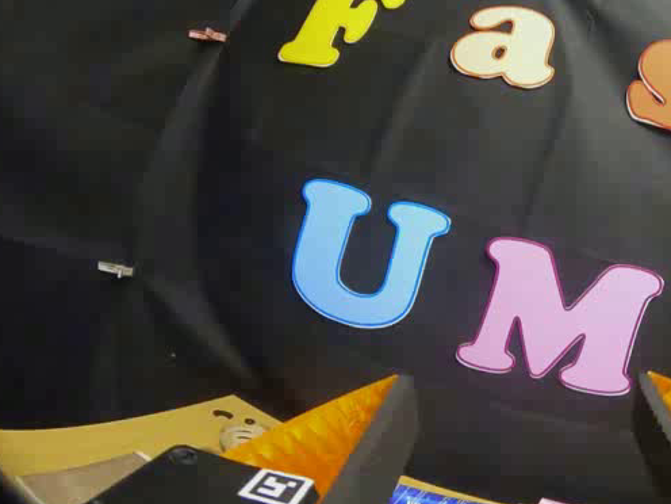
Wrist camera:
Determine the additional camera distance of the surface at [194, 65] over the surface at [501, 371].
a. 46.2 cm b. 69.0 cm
a.
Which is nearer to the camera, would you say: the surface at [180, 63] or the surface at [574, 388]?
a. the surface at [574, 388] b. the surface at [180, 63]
a.
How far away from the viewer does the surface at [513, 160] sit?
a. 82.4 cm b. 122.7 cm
a.
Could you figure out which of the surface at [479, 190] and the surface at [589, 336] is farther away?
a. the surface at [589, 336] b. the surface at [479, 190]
b.
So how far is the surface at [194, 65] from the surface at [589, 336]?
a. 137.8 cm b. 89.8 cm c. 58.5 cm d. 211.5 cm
a.
